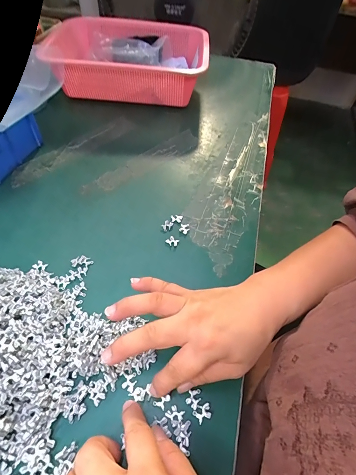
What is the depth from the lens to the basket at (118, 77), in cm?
53.9
